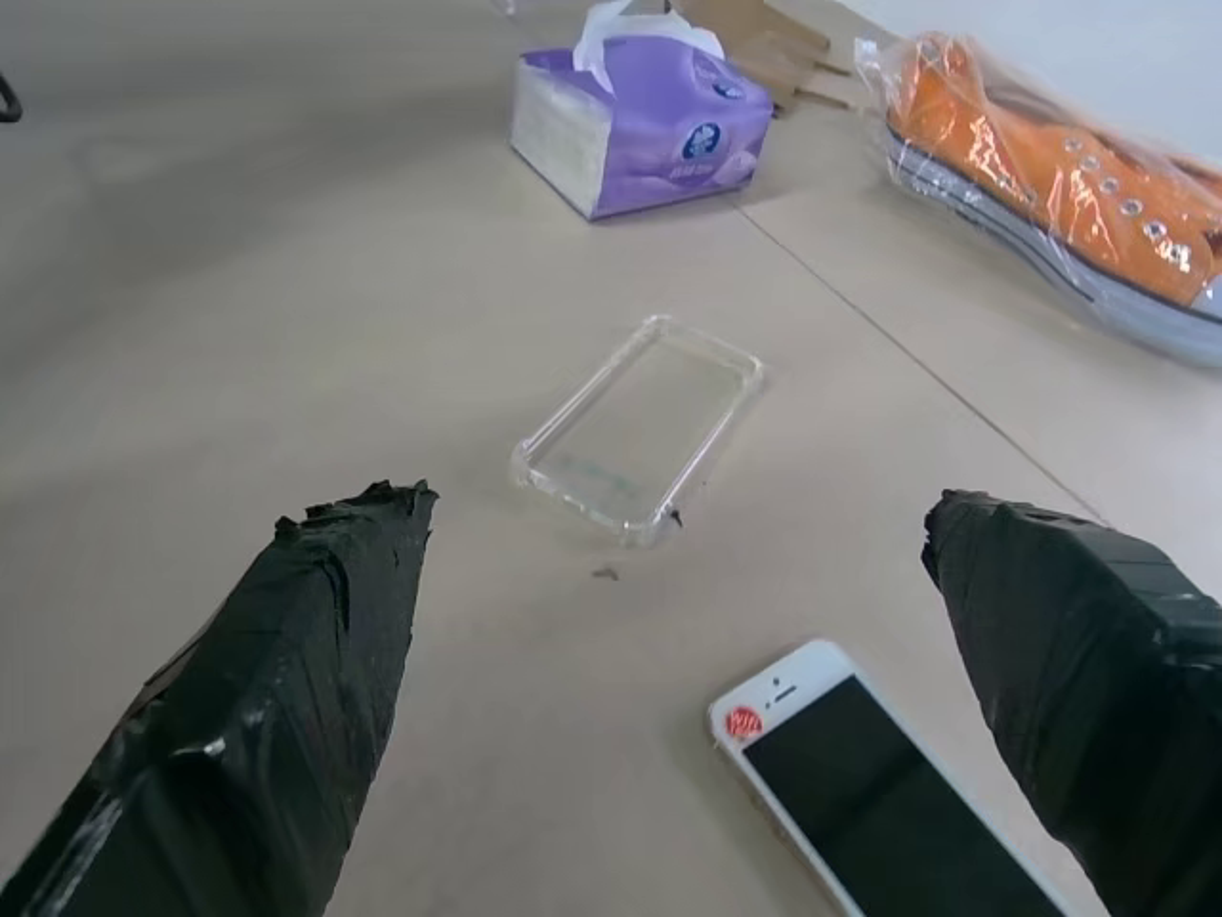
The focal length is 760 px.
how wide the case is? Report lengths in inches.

2.5

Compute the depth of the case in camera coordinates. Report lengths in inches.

12.3

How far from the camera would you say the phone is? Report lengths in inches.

8.6

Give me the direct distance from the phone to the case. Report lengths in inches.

6.2

